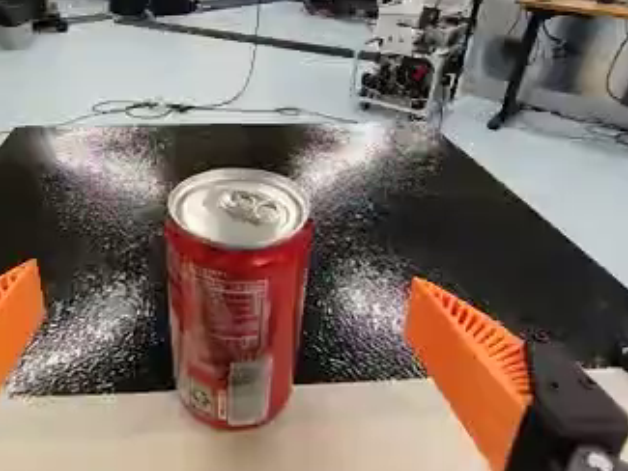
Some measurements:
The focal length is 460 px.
Input: Need the closer of point [257, 466] and point [57, 112] to the camera.
A: point [57, 112]
B: point [257, 466]
Output: B
Input: Give me the range from the camera to point [555, 462].
A: 0.284 m
B: 0.125 m
C: 0.188 m
Output: B
Input: Give the depth of point [149, 201] relative to the camera.
A: 0.357 m
B: 0.539 m
Output: A
